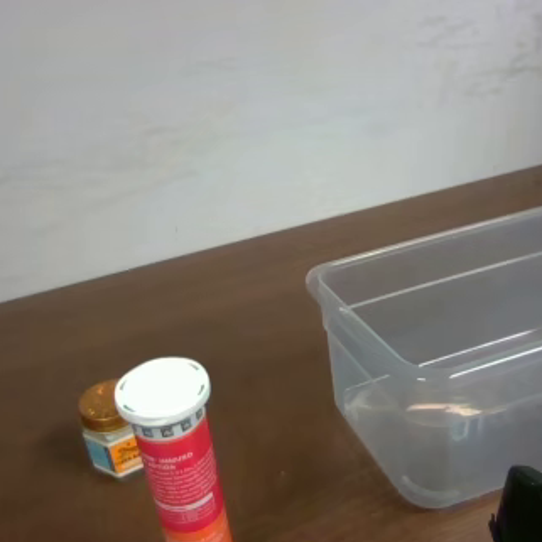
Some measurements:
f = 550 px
Q1. In this picture, the small gold-lidded jar at (x=107, y=429) is left of the gripper or right?
A1. left

Q2. the depth at the small gold-lidded jar at (x=107, y=429)?
A2. approx. 33.0cm

Q3. The white cap at (x=162, y=389), relative to the gripper: left side or right side?
A3. left

Q4. What left-right shift would put the TCP in line with the container at (x=531, y=385)?
A4. 13.6cm right

Q5. What forward distance along the gripper's pointing direction separates the fingertips from the container at (x=531, y=385)?
A5. approx. 13.9cm

Q6. What's the approach-axis offset to the white cap at (x=162, y=389) from the fingertips?
A6. approx. 8.3cm

